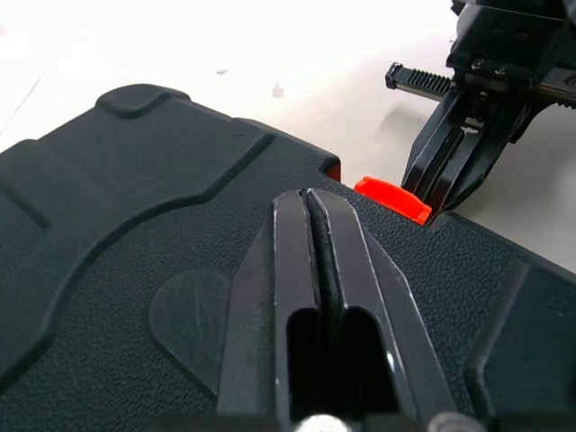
Operator: Where in the image can you see an orange latch?
Robot: 393,199
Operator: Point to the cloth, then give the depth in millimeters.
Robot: The camera can't see the cloth from here.
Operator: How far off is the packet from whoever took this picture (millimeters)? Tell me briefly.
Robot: I don't see the packet anywhere in the frame.
Operator: quick q: point 533,373 under 200 millimeters from the cam? Reply YES or NO.
Robot: YES
